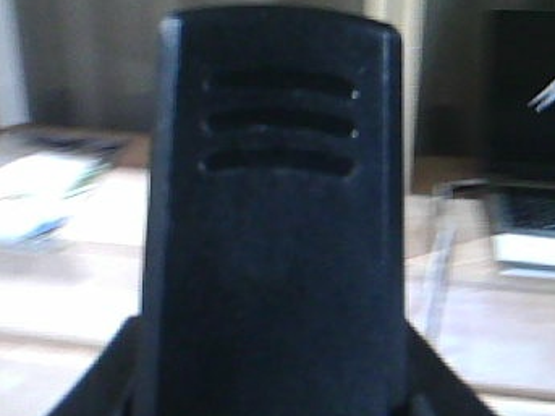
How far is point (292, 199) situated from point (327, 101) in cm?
1.5

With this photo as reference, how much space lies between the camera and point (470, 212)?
37.77 inches

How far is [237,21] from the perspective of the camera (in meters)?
0.096

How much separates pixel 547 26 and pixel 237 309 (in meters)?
0.986

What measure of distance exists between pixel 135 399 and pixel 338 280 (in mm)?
26

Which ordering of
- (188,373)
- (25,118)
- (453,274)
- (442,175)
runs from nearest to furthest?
(188,373) < (453,274) < (442,175) < (25,118)

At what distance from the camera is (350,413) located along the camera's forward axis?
0.087 m

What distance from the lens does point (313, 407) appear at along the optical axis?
85mm

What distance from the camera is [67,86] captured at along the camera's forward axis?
1196mm

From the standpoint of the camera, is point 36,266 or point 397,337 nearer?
point 397,337

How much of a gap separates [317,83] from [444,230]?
83.5 centimetres

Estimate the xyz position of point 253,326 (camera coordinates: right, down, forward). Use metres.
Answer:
(-0.003, 0.013, 0.087)

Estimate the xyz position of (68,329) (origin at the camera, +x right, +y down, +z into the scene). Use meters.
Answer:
(-0.225, 0.130, 0.864)

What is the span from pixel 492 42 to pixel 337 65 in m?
0.959

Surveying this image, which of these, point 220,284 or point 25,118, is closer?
point 220,284

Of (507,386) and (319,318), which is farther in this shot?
(507,386)

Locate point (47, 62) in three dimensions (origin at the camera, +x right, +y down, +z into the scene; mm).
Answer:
(-345, -219, 1181)

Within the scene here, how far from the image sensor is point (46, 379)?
2.954 feet

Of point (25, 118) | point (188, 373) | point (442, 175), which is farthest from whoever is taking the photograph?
point (25, 118)

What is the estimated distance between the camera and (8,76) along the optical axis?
1175 millimetres

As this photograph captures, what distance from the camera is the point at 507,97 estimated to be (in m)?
1.018

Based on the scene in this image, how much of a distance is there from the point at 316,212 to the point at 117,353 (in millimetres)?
32

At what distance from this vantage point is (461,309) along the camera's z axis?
873mm
